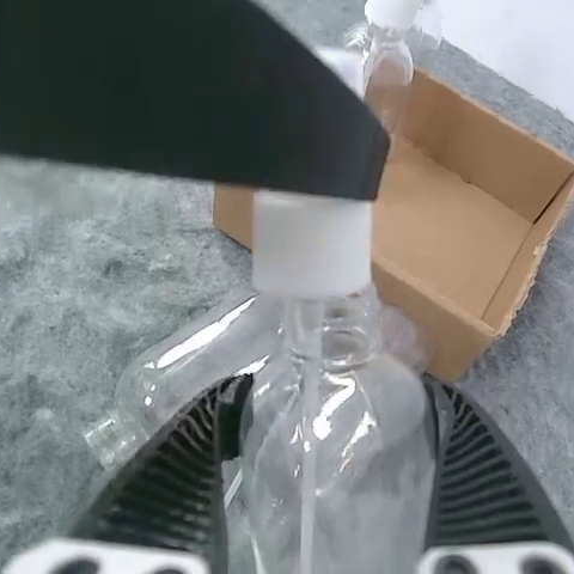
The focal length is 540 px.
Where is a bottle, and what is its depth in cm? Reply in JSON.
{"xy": [339, 431], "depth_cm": 11.9}
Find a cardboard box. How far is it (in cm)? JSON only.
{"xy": [477, 194], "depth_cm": 41.4}
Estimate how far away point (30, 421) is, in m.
0.228
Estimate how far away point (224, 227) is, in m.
0.300
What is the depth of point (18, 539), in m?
0.204
